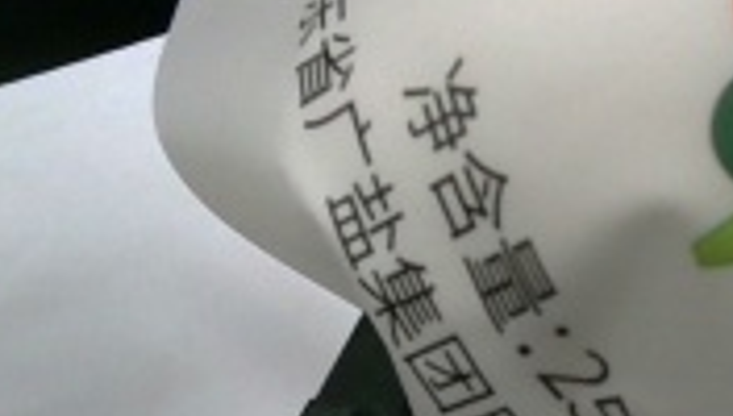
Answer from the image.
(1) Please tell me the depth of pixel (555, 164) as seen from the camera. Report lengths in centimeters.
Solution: About 5.8 cm
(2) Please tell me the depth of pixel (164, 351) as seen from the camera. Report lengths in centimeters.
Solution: About 22.3 cm
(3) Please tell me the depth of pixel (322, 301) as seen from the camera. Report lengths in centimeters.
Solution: About 23.0 cm
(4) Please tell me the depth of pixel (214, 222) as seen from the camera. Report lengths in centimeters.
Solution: About 26.7 cm
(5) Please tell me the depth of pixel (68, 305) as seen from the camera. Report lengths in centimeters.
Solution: About 24.6 cm
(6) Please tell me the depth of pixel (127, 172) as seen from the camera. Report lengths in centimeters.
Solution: About 30.0 cm
